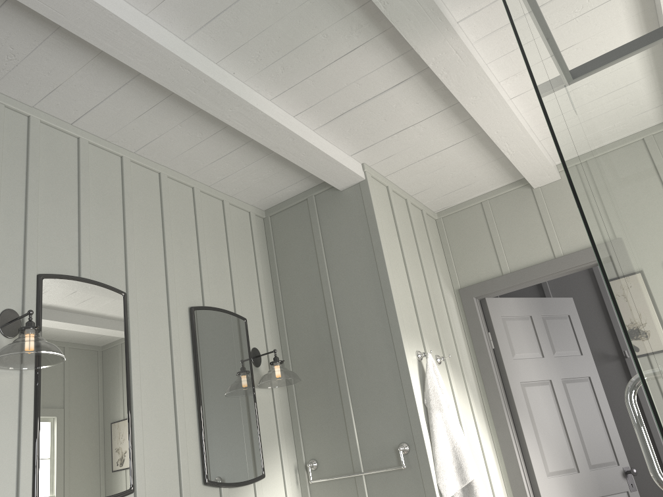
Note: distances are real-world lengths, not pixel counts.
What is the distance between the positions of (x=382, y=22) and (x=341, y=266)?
1391mm

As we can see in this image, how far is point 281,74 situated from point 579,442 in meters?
2.93

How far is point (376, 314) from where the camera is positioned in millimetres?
3116

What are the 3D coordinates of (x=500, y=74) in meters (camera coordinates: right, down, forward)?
(0.80, -0.83, 2.83)

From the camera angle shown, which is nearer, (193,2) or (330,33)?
(193,2)

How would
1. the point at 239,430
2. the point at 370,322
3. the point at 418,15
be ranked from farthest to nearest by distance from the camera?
the point at 370,322
the point at 239,430
the point at 418,15

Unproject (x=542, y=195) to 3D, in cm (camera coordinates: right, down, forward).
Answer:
(135, -34, 384)

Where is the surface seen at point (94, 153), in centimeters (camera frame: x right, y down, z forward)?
(-111, -44, 266)

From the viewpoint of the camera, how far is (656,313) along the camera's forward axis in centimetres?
78

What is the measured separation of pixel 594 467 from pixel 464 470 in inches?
56.3

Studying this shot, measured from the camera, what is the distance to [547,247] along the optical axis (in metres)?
3.75

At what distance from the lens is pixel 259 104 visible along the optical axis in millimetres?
2595

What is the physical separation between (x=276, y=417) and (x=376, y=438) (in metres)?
0.56

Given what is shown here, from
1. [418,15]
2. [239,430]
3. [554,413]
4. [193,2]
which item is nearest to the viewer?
[193,2]

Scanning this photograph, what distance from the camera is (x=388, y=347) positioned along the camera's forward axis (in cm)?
303

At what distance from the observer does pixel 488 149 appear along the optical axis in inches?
137

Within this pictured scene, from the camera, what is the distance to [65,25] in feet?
6.41

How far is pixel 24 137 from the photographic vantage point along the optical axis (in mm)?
2360

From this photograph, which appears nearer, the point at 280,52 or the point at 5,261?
the point at 5,261

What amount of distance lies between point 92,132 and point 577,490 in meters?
3.41

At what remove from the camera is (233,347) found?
3001 mm

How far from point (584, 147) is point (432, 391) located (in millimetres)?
2256

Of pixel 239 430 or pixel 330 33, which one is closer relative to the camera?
pixel 330 33
